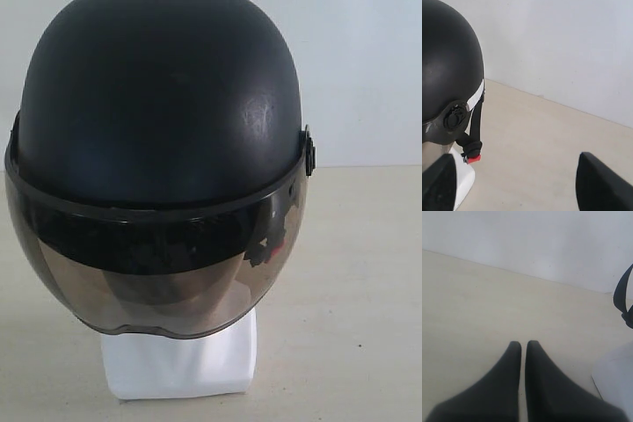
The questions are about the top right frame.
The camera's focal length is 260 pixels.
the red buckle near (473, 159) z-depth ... 17.7 inches
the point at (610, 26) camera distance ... 24.3 inches
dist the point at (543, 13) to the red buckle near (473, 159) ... 16.3 inches
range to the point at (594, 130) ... 29.6 inches
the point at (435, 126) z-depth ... 12.2 inches
